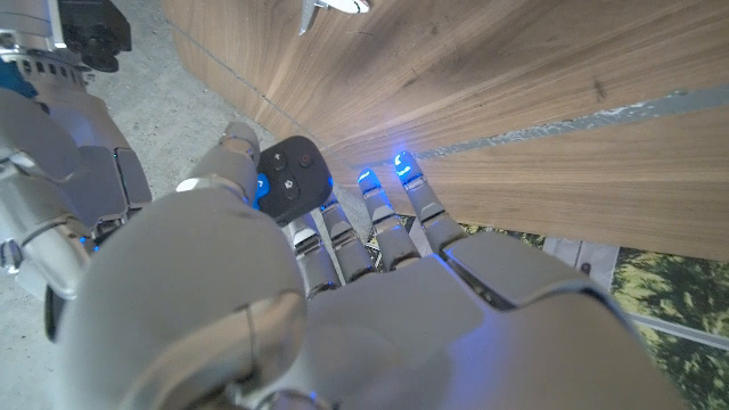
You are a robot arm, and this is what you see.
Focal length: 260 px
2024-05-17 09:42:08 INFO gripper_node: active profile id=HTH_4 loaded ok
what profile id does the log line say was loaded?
HTH_4
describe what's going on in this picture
a grey robotic hand is holding a small dark remote-like device with buttons, and blue light shines on its fingertips. behind it is a brown wood-grain surface with a grey strip running across it, and a rough grey floor shows on the left. another robotic part is visible at the left edge, and there's a green leafy pattern at the lower right.
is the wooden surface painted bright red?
no, it's brown wood grain
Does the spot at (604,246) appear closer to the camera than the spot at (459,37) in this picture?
no
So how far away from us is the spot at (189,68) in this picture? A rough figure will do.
68 centimeters
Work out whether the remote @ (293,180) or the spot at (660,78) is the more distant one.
the spot at (660,78)
